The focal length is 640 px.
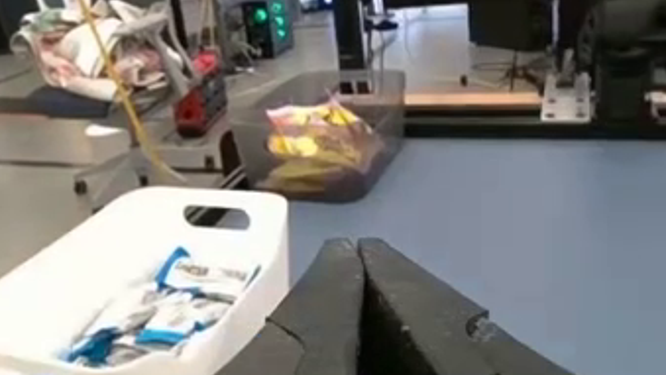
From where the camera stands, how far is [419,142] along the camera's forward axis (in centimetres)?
73.4

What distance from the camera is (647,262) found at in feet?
1.541

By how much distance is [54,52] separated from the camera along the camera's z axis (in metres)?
2.472

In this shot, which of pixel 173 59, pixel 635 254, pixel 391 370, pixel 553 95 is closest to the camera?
pixel 391 370

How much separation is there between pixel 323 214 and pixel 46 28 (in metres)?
2.332

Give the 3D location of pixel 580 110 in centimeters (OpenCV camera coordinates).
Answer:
(26.9, -8.4, 70.7)

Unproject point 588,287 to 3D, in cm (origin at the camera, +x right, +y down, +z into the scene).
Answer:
(17.5, 6.9, 45.0)

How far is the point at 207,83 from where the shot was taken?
3.261m

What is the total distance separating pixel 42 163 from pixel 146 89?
1196 millimetres

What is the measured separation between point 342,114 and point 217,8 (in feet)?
11.251

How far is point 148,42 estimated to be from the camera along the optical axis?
2496 millimetres

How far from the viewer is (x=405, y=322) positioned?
7.5cm

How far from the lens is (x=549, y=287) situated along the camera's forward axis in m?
0.454

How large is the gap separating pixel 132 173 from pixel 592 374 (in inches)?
110.80

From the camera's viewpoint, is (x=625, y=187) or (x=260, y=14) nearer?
(x=625, y=187)

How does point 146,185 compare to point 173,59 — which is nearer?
point 173,59

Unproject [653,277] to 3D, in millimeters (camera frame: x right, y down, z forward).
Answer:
(220, 62, 452)

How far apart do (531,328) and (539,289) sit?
0.045 m

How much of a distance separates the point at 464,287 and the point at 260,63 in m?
3.770

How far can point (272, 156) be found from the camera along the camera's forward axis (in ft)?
2.014

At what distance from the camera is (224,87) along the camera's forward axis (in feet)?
12.101

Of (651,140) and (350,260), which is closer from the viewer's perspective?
(350,260)

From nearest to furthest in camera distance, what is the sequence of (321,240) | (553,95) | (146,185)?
(321,240)
(553,95)
(146,185)
